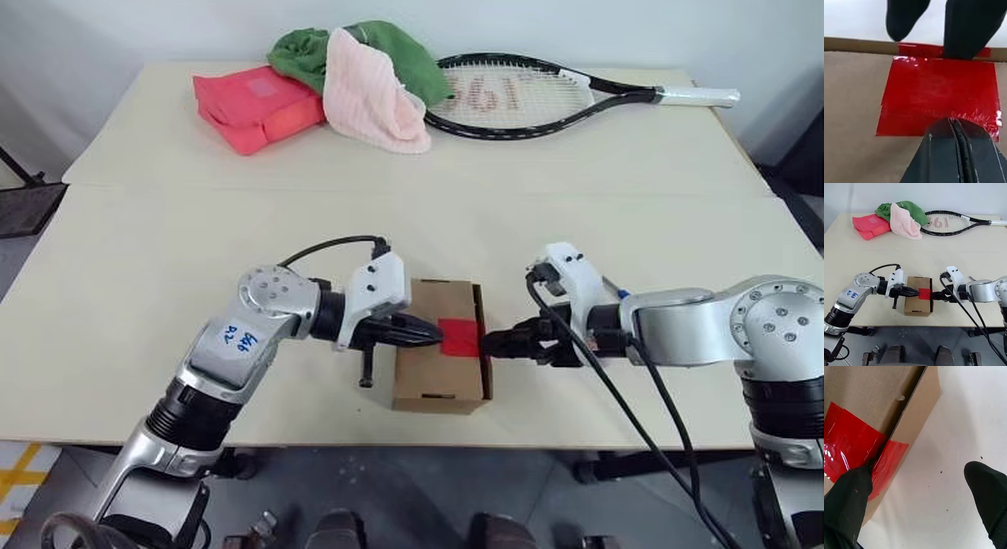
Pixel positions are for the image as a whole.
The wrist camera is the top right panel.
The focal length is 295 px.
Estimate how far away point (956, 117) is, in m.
0.11
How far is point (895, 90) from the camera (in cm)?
11.5
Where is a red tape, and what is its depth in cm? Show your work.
Location: (938, 89)
Endpoints: (885, 88), (998, 94)
Size in the image = √((998 − 885)² + (94 − 88)²) = 113 px
Actual size ≈ 4.4 cm
Distance from the camera = focal length × actual size ÷ size in the image = 295 × 4.4 ÷ 113 = 11.5 cm
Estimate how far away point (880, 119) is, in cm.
10.7
